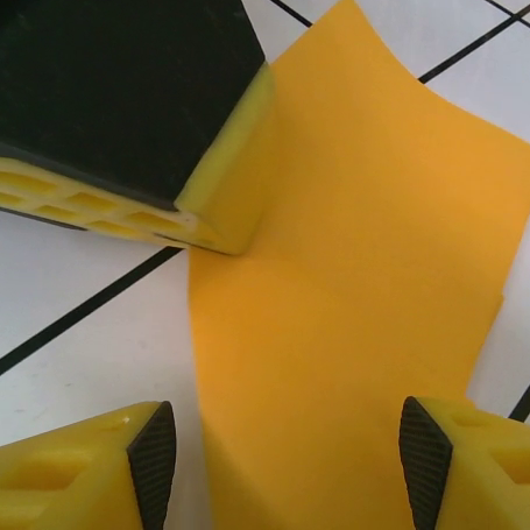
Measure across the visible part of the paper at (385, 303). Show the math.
True size ≈ 7.2 cm
Edges: (250, 250), (481, 342)
Size in the image = √((481 - 250)² + (342 - 250)²) = 249 px
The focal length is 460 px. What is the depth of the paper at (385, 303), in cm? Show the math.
Distance = focal length · true size / size in the image = 460 · 7.2 / 249 = 13.3 cm
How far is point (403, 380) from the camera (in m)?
0.121
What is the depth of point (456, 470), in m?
0.068
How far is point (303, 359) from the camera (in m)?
0.121
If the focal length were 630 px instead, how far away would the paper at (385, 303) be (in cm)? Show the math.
Distance = focal length · true size / size in the image = 630 · 7.2 / 249 = 18.2 cm
